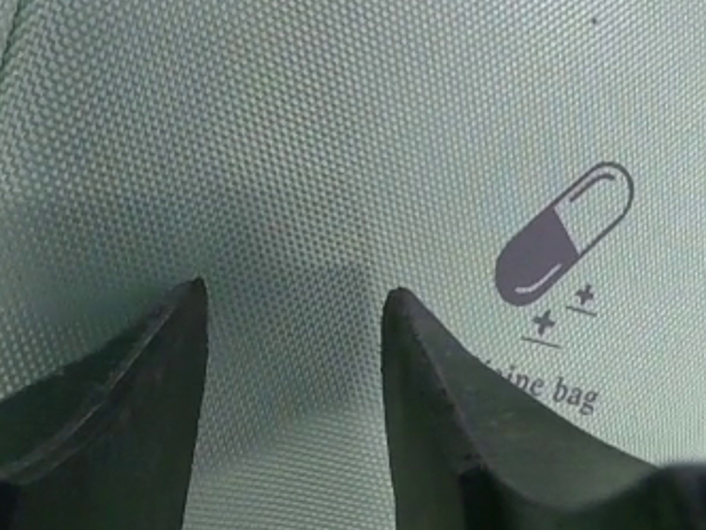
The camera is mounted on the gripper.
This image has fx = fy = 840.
closer: the point at x=283, y=494 or the point at x=75, y=350	The point at x=75, y=350
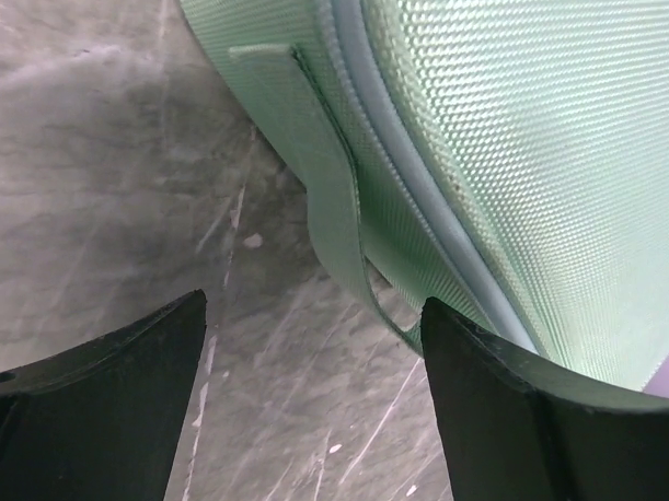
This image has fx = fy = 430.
closer: the point at x=348, y=397 or the point at x=4, y=472	The point at x=4, y=472
